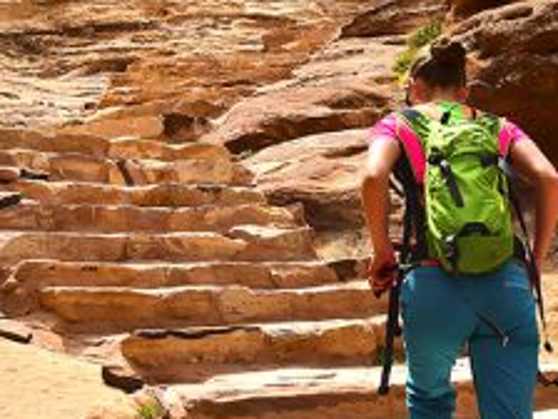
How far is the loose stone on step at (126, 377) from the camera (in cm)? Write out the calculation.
Edge pixels: (101, 369), (144, 385)
Actual span ~ 20.5 cm
Apparent span = sqrt((144 - 101)**2 + (385 - 369)**2) = 46 px
Focal length ~ 1190 px
Depth = focal length * actual span / apparent span = 1190 * 20.5 / 46 = 530.3 cm
